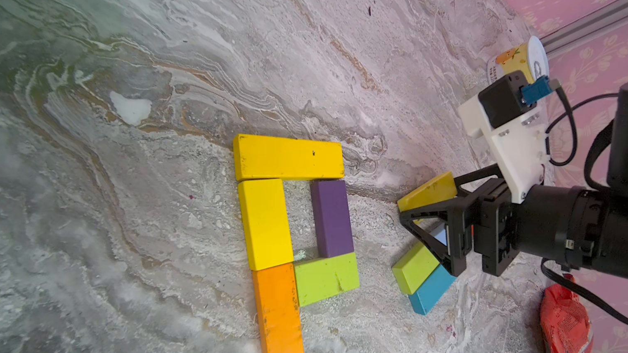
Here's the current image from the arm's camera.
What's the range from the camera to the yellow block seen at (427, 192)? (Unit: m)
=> 0.313 meters.
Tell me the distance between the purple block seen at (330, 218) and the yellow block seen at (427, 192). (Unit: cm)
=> 13.4 centimeters.
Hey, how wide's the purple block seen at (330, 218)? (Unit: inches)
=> 1.2 inches.
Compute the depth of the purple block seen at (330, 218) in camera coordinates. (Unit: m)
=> 0.236 meters.
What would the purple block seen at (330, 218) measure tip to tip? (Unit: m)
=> 0.061 meters.
